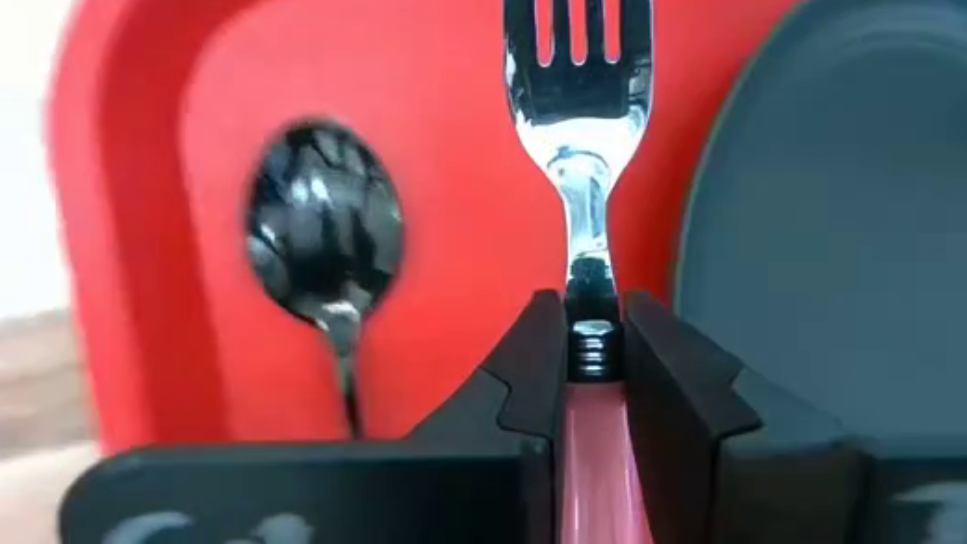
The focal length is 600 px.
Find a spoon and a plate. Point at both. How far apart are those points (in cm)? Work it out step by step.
Spoon: at (322, 240), depth ~ 15.8 cm
Plate: at (919, 210), depth ~ 23.0 cm
Gap across the image ~ 20.4 cm
Depth gap = 23.0 - 15.8 = 7.2 cm
Straight-line distance = sqrt(gap across the image**2 + depth gap**2) = sqrt(20.4**2 + 7.2**2) = 21.6 cm
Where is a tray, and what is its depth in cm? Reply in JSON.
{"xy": [141, 99], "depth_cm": 14.8}
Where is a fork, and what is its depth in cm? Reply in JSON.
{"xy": [580, 80], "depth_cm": 10.5}
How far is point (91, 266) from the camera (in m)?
0.135
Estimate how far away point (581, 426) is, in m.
0.094
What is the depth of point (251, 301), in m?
0.163
